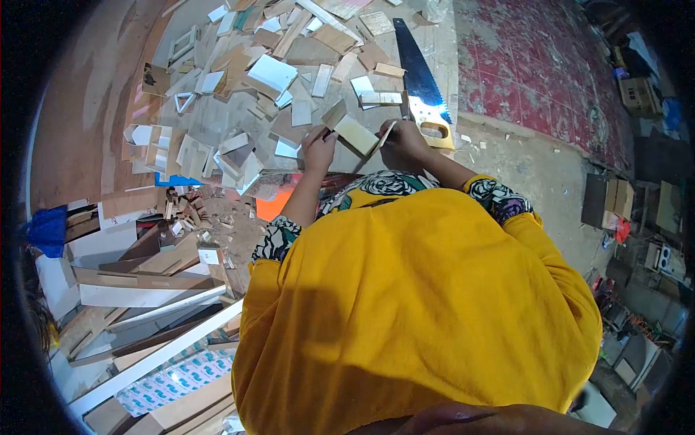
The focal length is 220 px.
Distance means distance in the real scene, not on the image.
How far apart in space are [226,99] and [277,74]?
0.541 ft

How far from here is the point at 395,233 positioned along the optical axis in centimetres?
22.5

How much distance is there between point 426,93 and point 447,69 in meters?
0.113

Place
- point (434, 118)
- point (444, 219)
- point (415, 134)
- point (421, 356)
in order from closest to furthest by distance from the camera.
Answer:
point (421, 356)
point (444, 219)
point (415, 134)
point (434, 118)

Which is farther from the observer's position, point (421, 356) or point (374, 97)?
point (374, 97)

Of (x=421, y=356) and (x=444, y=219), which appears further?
(x=444, y=219)

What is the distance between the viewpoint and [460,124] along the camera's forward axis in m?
1.139

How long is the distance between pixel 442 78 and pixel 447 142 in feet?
0.606

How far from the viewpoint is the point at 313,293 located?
0.677ft

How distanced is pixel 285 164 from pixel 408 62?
0.414 m

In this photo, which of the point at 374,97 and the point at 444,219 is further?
the point at 374,97

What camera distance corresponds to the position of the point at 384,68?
0.445 meters

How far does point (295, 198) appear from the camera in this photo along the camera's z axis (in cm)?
41.4

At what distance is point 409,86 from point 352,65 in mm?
154

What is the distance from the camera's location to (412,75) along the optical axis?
1.496ft

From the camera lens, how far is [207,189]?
129.7 centimetres

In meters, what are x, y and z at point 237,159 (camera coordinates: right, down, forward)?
(-0.310, -0.166, 0.487)

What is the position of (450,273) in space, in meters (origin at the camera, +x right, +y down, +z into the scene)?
(0.074, 0.040, 0.169)

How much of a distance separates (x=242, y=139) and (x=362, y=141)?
298 mm

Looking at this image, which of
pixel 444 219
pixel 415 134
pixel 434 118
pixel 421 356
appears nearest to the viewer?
pixel 421 356

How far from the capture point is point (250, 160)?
492 mm

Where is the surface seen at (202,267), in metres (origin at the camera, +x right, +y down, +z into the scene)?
(-1.135, 0.304, 1.292)

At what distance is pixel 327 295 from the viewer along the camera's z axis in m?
0.199
